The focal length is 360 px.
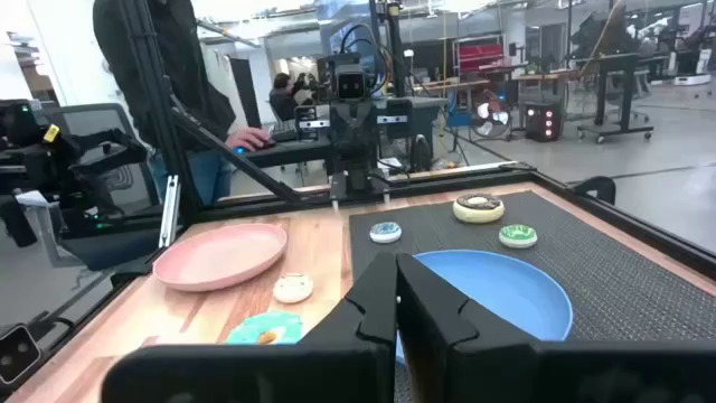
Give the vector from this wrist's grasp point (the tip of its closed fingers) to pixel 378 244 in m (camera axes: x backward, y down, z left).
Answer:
(-0.459, 0.045, -0.020)

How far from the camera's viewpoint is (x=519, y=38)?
3.816 m

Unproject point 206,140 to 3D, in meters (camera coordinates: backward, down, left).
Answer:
(-0.715, -0.125, 0.301)

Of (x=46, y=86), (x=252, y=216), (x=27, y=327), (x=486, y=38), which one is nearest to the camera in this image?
(x=27, y=327)

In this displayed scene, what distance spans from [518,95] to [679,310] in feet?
13.167

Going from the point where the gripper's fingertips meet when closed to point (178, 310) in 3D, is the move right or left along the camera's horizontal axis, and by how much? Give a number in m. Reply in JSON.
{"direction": "left", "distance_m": 0.239}

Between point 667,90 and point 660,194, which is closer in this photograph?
point 660,194

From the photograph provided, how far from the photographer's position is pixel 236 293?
0.479 metres

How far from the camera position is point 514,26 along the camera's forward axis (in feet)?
12.412

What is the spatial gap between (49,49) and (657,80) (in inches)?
216.07

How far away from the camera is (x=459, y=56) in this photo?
3735mm

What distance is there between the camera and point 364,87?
0.576 meters

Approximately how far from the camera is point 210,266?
54.8cm

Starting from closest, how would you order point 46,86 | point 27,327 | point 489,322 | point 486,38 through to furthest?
point 489,322, point 27,327, point 46,86, point 486,38

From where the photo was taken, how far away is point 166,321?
17.19 inches

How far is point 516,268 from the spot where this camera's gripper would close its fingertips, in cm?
34.2

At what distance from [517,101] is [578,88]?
2.280 ft

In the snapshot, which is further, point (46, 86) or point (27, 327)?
point (46, 86)

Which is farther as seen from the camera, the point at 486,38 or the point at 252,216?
the point at 486,38

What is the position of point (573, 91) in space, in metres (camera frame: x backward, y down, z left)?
(-3.928, -1.224, -2.326)

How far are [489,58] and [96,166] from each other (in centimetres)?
386.5

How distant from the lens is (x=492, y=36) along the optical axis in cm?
378.0

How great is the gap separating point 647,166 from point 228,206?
3284mm

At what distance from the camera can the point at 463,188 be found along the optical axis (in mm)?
772

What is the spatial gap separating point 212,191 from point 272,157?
28.8 cm

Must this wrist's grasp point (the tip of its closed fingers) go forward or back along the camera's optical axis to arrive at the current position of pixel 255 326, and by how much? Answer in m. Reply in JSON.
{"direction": "forward", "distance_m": 0.252}

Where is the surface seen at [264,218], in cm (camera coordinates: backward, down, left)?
(-75.0, 3.1, 19.5)
